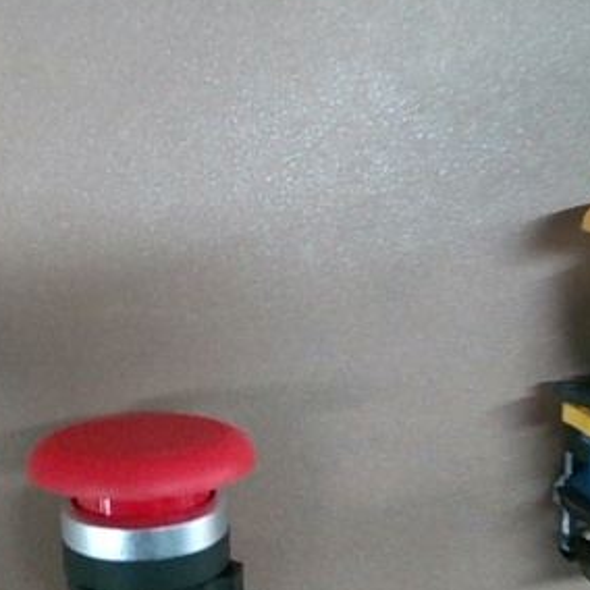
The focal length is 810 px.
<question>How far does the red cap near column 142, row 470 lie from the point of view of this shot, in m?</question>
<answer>Approximately 0.127 m</answer>
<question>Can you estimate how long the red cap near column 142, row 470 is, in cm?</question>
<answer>Approximately 3.7 cm</answer>
